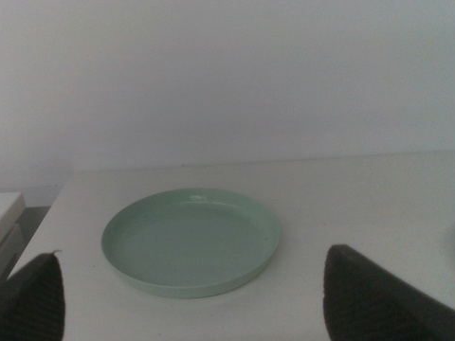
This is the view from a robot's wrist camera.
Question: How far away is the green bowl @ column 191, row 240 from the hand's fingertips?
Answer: 341 millimetres

